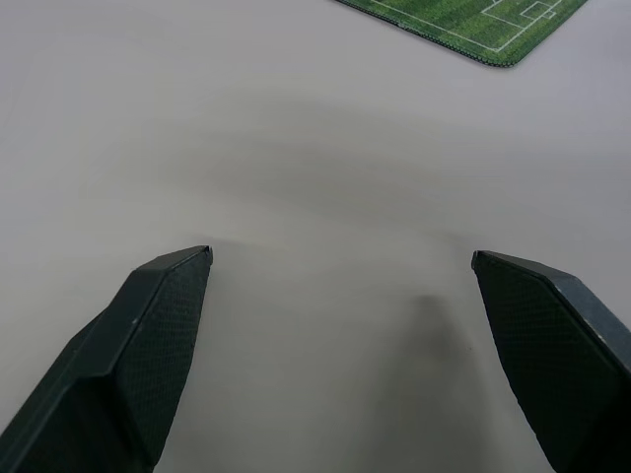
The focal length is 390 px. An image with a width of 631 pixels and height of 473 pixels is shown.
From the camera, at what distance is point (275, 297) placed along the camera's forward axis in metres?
0.111

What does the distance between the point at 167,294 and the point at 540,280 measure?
0.068 m

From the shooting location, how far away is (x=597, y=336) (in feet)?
0.192

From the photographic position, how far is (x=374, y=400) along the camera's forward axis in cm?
9.5

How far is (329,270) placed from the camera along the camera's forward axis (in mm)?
118

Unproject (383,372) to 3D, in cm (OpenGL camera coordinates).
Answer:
(1.7, -3.4, -9.9)

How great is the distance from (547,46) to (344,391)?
9.42 inches

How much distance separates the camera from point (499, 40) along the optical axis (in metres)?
0.222

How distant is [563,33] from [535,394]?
0.843 feet

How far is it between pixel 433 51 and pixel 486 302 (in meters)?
0.166

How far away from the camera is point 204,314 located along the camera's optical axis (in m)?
0.106

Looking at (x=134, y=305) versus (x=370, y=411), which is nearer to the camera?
(x=134, y=305)

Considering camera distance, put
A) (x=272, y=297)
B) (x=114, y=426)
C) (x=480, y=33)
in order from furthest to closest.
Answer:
(x=480, y=33) → (x=272, y=297) → (x=114, y=426)

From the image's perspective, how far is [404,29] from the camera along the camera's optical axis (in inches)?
8.71

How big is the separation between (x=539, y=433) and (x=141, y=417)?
0.229 feet

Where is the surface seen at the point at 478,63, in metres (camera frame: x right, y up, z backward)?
(0.088, 0.094, -0.208)

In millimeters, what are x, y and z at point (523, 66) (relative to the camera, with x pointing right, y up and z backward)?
(113, 94, -211)

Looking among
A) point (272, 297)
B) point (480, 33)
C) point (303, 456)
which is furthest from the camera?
point (480, 33)

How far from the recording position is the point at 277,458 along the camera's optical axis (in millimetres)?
86

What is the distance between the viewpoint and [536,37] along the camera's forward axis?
0.749 ft

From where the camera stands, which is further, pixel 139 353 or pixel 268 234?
pixel 268 234

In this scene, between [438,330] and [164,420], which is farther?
[438,330]

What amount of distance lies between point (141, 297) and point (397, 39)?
205 mm
